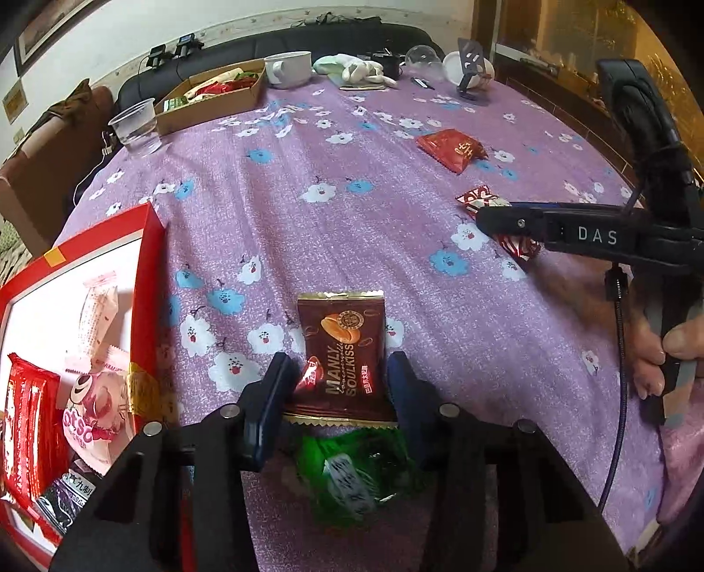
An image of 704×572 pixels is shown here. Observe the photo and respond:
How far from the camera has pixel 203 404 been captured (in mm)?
110

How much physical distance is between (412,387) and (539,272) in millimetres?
139

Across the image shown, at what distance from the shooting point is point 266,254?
16.4 cm

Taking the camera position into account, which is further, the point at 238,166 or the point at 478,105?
the point at 478,105

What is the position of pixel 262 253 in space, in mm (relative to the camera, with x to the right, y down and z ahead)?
(-48, -22, 164)

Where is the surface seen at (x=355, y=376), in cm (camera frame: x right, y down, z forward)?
(0.7, 3.7, 11.1)

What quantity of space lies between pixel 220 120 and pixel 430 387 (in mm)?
404

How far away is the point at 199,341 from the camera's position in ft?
0.41

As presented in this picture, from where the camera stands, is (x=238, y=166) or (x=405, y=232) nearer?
(x=405, y=232)

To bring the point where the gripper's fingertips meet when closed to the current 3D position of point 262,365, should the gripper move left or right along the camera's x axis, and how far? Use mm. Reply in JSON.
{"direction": "left", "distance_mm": 36}

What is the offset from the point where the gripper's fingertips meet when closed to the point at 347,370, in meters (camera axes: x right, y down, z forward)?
(0.004, 0.000, -0.017)

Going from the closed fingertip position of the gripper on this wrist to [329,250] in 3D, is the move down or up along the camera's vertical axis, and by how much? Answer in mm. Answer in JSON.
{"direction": "up", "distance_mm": 58}

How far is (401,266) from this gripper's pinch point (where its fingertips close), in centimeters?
6.6

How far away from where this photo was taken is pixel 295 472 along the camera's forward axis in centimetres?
9.6

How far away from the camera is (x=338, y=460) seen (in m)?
0.10

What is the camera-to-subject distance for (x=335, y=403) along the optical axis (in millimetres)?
104

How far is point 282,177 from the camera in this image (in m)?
0.21

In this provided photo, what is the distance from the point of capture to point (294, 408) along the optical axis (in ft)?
0.33

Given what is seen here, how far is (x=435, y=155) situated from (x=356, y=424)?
0.23m

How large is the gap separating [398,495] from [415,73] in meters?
0.66

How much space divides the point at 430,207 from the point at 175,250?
0.18 metres

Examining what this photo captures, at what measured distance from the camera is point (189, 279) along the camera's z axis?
0.15 meters

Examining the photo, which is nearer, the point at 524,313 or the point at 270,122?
the point at 524,313

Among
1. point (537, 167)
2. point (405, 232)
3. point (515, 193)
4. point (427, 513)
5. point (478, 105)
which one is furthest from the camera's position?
point (478, 105)

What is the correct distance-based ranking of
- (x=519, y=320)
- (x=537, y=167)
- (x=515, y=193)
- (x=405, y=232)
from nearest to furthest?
(x=519, y=320) → (x=405, y=232) → (x=515, y=193) → (x=537, y=167)

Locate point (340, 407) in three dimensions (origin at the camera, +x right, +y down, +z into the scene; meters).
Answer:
(0.001, 0.048, 0.103)

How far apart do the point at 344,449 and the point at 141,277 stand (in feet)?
0.46
